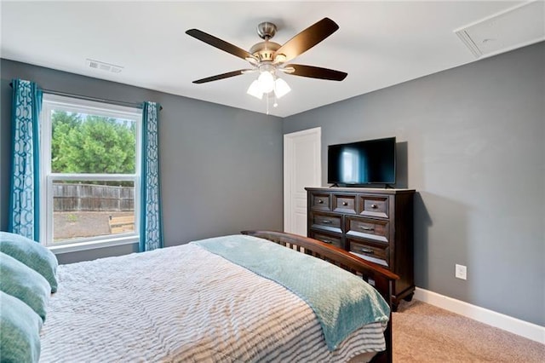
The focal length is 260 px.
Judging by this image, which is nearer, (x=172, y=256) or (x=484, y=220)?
(x=172, y=256)

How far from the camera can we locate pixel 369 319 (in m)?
1.41

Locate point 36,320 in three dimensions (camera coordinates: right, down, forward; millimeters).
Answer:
(-902, 532, 994)

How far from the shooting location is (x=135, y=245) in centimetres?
314

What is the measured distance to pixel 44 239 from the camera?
2.64m

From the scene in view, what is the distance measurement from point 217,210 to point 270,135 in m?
1.56

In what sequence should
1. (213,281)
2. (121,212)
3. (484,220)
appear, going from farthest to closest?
(121,212) → (484,220) → (213,281)

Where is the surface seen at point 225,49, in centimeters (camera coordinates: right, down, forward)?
(-30, -84, 167)

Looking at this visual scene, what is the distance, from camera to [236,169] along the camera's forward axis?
13.2 ft

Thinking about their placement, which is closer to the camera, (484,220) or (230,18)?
(230,18)

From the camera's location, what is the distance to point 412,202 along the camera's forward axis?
9.47 ft

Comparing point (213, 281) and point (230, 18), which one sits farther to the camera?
point (230, 18)

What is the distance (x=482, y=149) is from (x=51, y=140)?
4.27m

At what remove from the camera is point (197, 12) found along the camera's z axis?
1.77 meters

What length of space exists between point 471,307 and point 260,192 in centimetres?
296

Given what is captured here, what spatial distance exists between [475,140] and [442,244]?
1.08m

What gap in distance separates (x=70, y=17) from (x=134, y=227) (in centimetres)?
222

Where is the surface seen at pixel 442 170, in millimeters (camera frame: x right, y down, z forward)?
(1762, -110, 2701)

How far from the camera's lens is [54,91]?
2.64m

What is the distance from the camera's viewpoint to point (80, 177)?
285cm

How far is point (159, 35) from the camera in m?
2.04

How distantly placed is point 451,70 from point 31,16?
358 cm

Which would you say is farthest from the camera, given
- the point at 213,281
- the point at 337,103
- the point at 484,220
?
the point at 337,103
